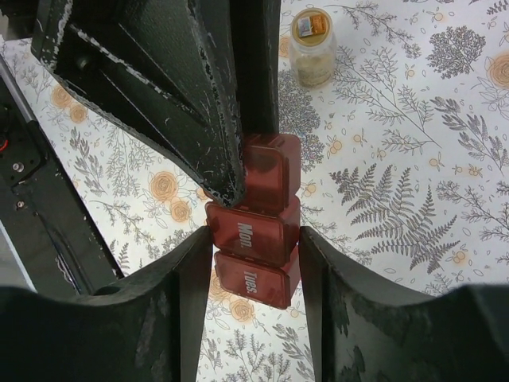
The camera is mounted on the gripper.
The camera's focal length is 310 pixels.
The off-center distance of the dark-red pill box at (267, 231) from the gripper centerline is 6 mm to the right.
